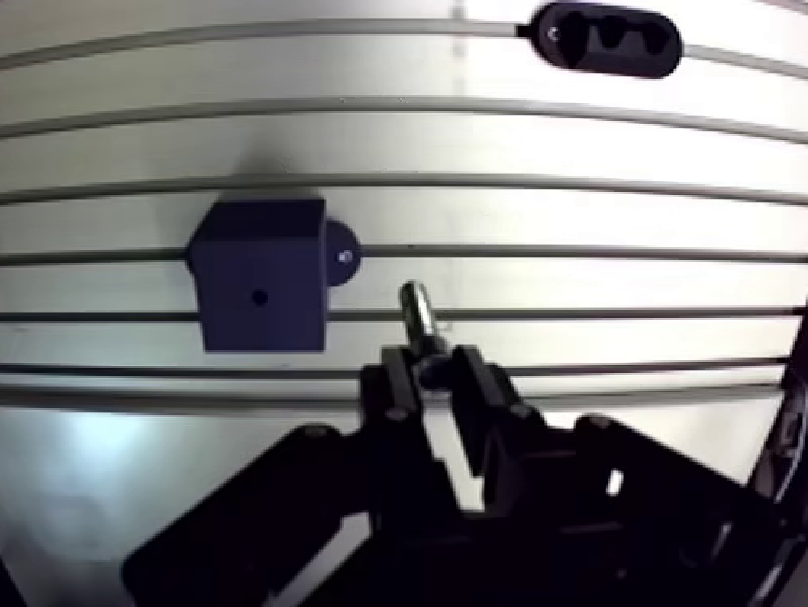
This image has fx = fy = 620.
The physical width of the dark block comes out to seventy-six millimetres.
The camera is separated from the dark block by three hundred forty-six millimetres.
